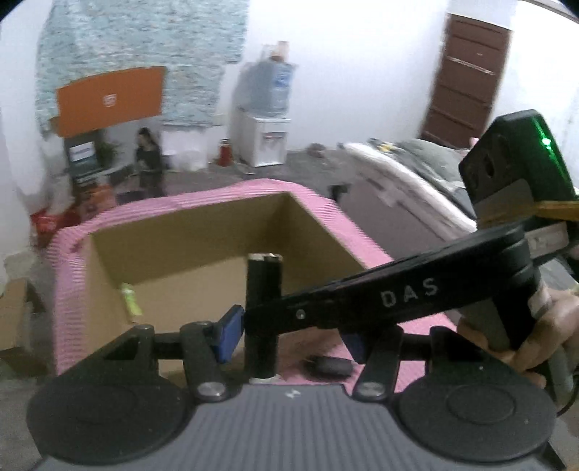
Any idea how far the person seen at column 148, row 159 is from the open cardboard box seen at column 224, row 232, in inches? 35.1
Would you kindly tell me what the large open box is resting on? On a pink checkered cloth
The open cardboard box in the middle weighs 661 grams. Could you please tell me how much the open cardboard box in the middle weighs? The open cardboard box weighs 661 grams.
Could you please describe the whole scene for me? This is an indoor room with pale walls, where a large open cardboard box sits on a pink checkered cloth. Black gripper equipment fills much of the foreground, with part of a hand at the right edge. In the background there are a brown door, a water dispenser with a bluish bottle, and some other items.
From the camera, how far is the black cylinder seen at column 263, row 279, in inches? 6.1
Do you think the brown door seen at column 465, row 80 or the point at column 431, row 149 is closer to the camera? point at column 431, row 149
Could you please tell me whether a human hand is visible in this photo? Yes, part of a hand is visible at the right edge.
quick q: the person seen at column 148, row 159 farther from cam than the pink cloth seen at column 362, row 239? yes
